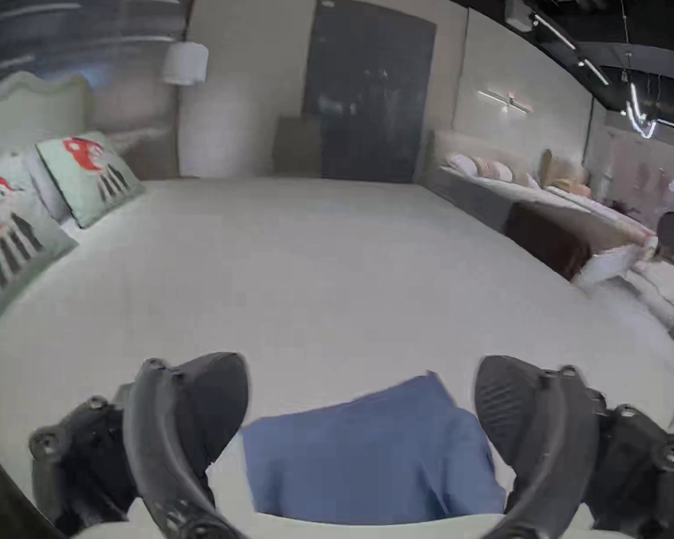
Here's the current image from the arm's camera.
Question: Point (343, 207) — depth? Give it in metres.
Answer: 0.871

Question: Distance, point (298, 429) to point (504, 339)? Give it in metres.
Answer: 0.345

Question: Who's closer to the camera, point (287, 414) or point (313, 228)?
Answer: point (287, 414)

Question: Quick check: how far is point (343, 207) from point (287, 414)? Give it in metres.
Answer: 0.731

Question: What's the depth of point (298, 429) in this frame? Give it in metres.
Answer: 0.233

Question: Check the photo: how much farther is point (252, 201) than point (504, 339)? Give it in metres.
Answer: 0.497

